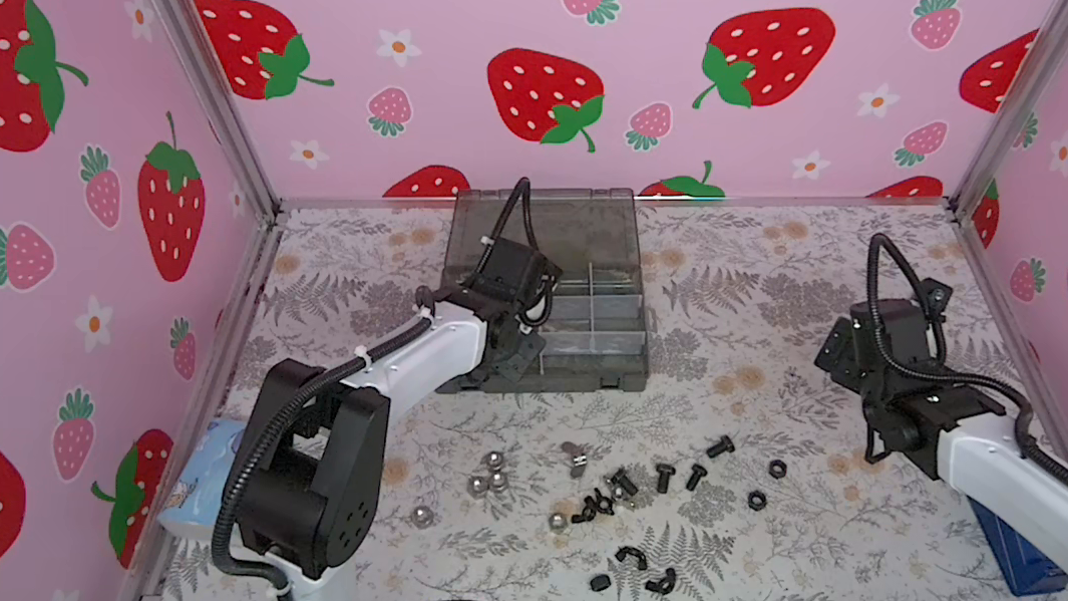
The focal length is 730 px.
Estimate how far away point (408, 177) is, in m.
1.240
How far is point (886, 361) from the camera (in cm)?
68.1
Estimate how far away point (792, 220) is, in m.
1.219
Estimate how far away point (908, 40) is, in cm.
104.7
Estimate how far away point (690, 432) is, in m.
0.971
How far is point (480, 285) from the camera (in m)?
0.774
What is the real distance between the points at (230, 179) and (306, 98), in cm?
20.3
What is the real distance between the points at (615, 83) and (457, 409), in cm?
53.0
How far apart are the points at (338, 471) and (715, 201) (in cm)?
90.2
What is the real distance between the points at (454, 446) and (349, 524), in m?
0.443
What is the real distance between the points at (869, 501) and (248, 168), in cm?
103.6
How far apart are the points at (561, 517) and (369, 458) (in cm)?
43.0
